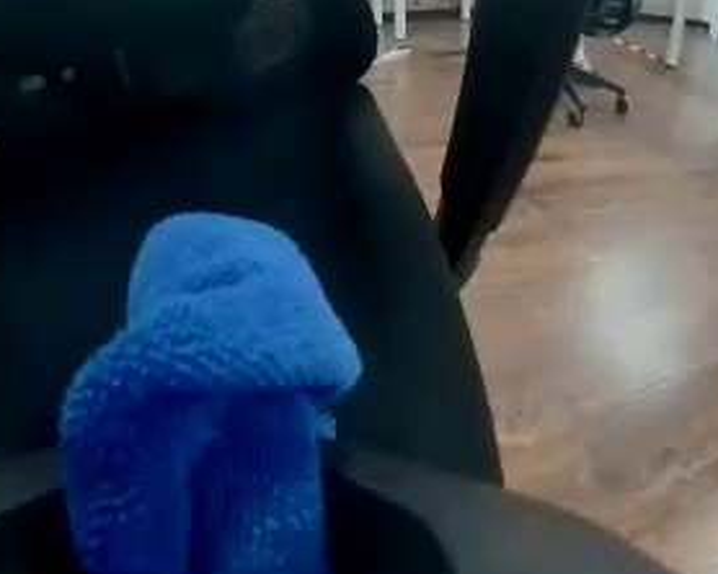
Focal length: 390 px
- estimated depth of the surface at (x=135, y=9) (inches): 10
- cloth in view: YES
